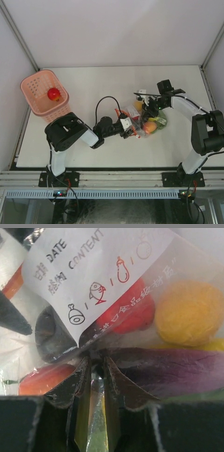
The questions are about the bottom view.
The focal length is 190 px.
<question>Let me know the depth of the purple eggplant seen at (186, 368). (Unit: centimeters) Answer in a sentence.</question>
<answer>The camera is separated from the purple eggplant seen at (186, 368) by 16.6 centimeters.</answer>
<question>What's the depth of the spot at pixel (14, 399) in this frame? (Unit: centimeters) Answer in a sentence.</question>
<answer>The range from the camera to the spot at pixel (14, 399) is 3.3 centimeters.</answer>
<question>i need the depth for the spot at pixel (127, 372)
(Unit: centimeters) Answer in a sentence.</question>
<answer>The z-distance from the camera to the spot at pixel (127, 372) is 15.8 centimeters.</answer>
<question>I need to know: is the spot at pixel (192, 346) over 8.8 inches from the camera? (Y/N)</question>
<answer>N</answer>
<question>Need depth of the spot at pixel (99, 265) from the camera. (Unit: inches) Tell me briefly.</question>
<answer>The depth of the spot at pixel (99, 265) is 4.5 inches.</answer>
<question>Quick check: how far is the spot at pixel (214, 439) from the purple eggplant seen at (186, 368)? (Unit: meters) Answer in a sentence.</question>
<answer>Measured point to point, the spot at pixel (214, 439) and the purple eggplant seen at (186, 368) are 0.143 meters apart.</answer>
